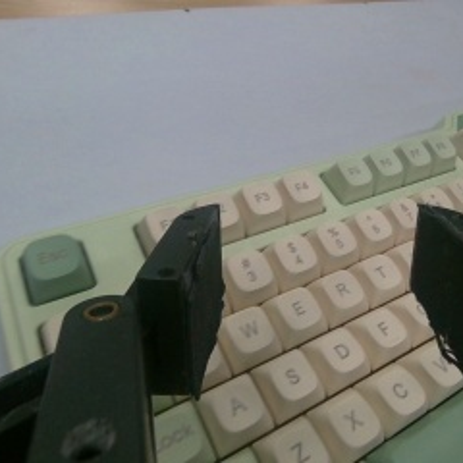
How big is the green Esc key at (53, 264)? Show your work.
Actual size ≈ 1.9 cm
Opposite edges: (44, 237), (64, 296)
Size in the image = √((64 − 44)² + (296 − 237)²) = 62 px
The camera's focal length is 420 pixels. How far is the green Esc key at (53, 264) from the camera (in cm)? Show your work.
Distance = focal length × actual size ÷ size in the image = 420 × 1.9 ÷ 62 = 12.9 cm
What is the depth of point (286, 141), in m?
0.256
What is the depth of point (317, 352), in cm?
13.3
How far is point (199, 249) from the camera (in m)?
0.083
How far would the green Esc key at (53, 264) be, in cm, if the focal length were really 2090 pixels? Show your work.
Distance = focal length × actual size ÷ size in the image = 2090 × 1.9 ÷ 62 = 64.0 cm
